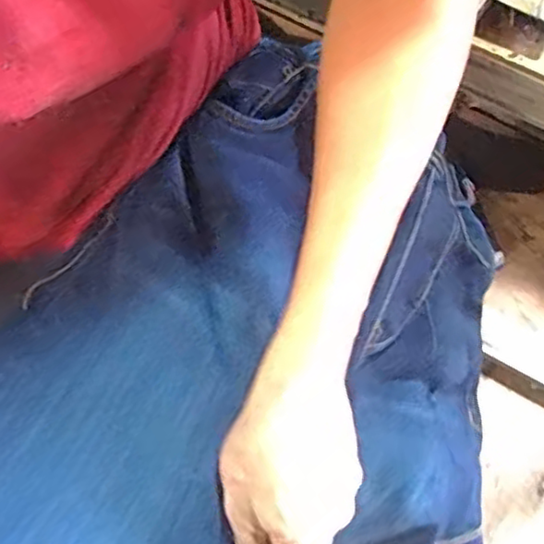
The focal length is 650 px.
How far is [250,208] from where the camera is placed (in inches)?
17.62

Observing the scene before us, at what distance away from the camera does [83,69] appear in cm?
31.8

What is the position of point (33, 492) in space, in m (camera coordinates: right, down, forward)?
(-0.128, 0.117, 0.427)

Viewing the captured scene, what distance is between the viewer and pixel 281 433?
370 mm

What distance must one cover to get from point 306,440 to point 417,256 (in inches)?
5.71

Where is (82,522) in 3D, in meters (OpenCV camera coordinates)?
(-0.099, 0.132, 0.419)

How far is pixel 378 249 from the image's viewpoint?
1.189 ft

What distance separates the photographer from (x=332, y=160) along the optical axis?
1.153 ft

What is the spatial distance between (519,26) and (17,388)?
486 millimetres

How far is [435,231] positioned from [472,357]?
16.2 cm

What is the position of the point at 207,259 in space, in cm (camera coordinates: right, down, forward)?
(-3.9, -1.1, 45.0)

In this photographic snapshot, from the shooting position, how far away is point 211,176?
46.0cm

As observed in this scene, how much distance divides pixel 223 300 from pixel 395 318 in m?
0.118

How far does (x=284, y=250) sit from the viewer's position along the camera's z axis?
1.426ft

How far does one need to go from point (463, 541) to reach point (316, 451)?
0.264m

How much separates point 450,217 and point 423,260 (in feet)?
0.122

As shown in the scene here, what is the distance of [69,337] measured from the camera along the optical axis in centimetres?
45.9

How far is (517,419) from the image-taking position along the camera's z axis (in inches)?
49.15
